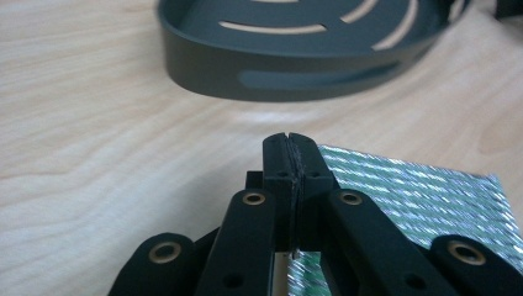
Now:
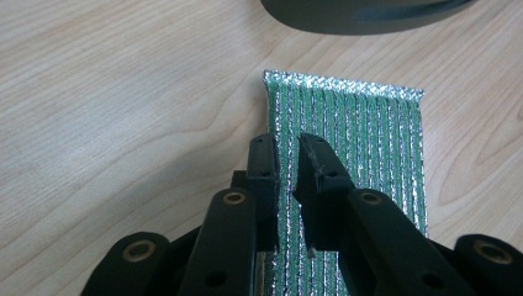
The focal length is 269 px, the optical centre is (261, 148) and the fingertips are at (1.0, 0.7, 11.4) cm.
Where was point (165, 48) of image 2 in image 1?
[56, 97]
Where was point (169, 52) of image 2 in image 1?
[58, 101]
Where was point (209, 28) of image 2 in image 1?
[107, 85]
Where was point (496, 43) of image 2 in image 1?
[406, 121]
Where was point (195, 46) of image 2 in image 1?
[86, 98]
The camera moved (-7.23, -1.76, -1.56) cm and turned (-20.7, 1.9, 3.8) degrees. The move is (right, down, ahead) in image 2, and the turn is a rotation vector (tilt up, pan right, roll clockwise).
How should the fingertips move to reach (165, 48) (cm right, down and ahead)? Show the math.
In image 1: (56, 97)
Lens distortion: small
Corrected for the turn = (56, 97) rotated by (20.7, -1.9, -3.8) degrees = (4, -2)
Parallax in x = 4 − 165 = -161 px
Pixels from centre = 4 − 261 = -257 px
Depth = (focal length × move right − pixels from centre × move ahead) / parallax = (269 × (-7.23) − (-257) × (-1.56)) / (-161) = (-1944.87 − 400.92) / (-161) = -2345.79 / (-161) = 14.6 cm
Right of the camera = (x − centre x) × depth / focal length = (165 − 261) × 14.6 / 269 = -5.2 cm
Down from the camera = (y − centre y) × depth / focal length = (48 − 148) × 14.6 / 269 = -5.4 cm
Offset = (right, down, depth) − fingertips = (-5.2, -5.4, 14.6) − (1.0, 0.7, 11.4) = (-6.2, -6.1, 3.2) cm
Between the fingers? no
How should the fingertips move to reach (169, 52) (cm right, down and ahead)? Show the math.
In image 1: (58, 101)
Lens distortion: small
Corrected for the turn = (58, 101) rotated by (20.7, -1.9, -3.8) degrees = (8, 3)
Parallax in x = 8 − 169 = -161 px
Pixels from centre = 8 − 261 = -253 px
Depth = (focal length × move right − pixels from centre × move ahead) / parallax = (269 × (-7.23) − (-253) × (-1.56)) / (-161) = (-1944.87 − 394.68) / (-161) = -2339.55 / (-161) = 14.5 cm
Right of the camera = (x − centre x) × depth / focal length = (169 − 261) × 14.5 / 269 = -5.0 cm
Down from the camera = (y − centre y) × depth / focal length = (52 − 148) × 14.5 / 269 = -5.2 cm
Offset = (right, down, depth) − fingertips = (-5.0, -5.2, 14.5) − (1.0, 0.7, 11.4) = (-6.0, -5.9, 3.1) cm
Between the fingers? no
